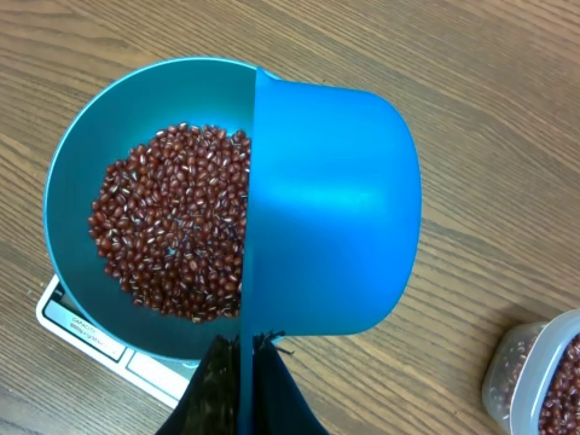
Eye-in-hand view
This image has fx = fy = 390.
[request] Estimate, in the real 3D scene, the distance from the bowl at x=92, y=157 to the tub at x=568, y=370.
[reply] 0.337 metres
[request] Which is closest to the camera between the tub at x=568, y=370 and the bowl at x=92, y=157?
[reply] The bowl
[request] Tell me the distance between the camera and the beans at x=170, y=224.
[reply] 0.252 metres
